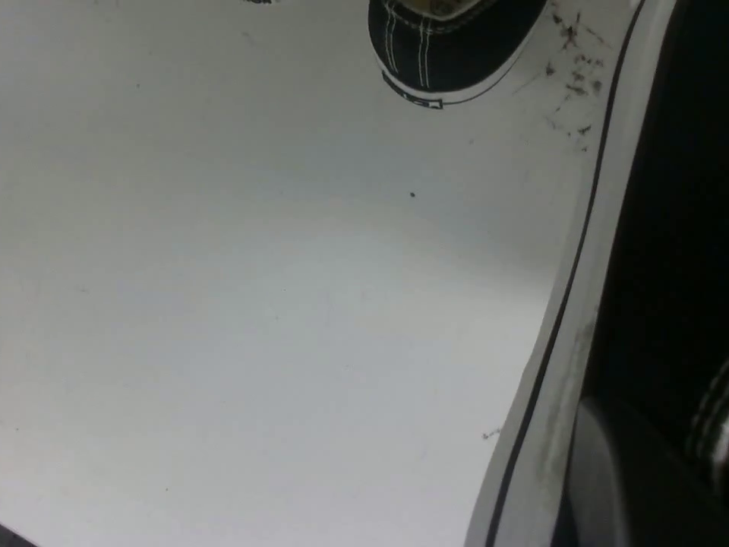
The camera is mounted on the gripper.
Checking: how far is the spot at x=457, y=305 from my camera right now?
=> Roughly 37.9 centimetres.
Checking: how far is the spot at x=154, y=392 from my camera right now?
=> Roughly 39.6 centimetres.
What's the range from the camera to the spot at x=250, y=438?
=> Roughly 38.7 centimetres.
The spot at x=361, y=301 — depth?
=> Roughly 38.5 centimetres.
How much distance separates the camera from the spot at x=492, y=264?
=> Roughly 37.8 centimetres.
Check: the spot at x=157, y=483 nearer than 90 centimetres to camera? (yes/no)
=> Yes.
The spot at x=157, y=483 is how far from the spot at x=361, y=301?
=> Roughly 15.7 centimetres.
